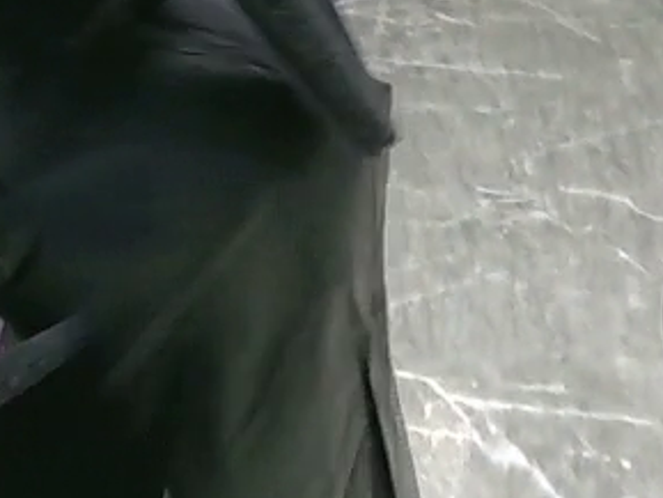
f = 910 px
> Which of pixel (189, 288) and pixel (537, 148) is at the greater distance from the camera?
Pixel (537, 148).
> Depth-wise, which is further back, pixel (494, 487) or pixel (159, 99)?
Pixel (494, 487).
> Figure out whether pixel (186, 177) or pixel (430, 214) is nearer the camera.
Pixel (186, 177).
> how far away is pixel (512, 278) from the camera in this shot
533 millimeters.
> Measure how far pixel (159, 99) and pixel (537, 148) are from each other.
490 millimeters.
